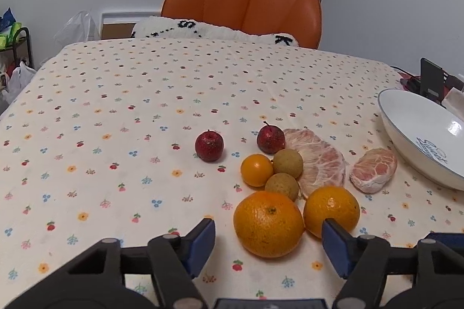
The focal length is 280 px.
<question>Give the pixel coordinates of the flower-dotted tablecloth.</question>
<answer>(x=104, y=132)</answer>
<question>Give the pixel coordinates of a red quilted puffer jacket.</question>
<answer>red quilted puffer jacket not visible</answer>
